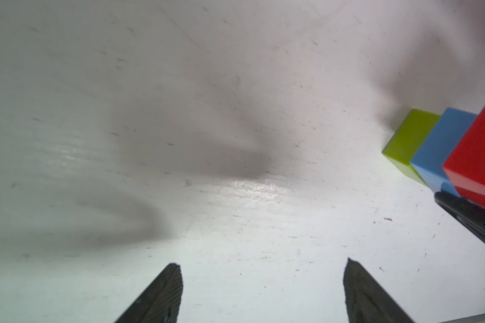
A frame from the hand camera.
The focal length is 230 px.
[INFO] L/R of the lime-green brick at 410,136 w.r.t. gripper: right
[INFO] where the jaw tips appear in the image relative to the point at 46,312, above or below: above
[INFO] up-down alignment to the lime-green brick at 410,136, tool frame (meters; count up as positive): 0.03
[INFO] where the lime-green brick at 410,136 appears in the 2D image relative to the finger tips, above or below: above
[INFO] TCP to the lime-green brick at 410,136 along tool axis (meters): 0.06
